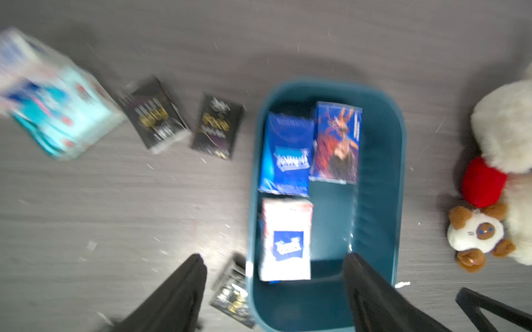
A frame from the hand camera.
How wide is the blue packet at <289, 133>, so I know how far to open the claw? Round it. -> The blue packet at <289, 133>: about 5 centimetres.
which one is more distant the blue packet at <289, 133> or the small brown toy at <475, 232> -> I think the small brown toy.
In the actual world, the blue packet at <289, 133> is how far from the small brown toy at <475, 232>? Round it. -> roughly 31 centimetres
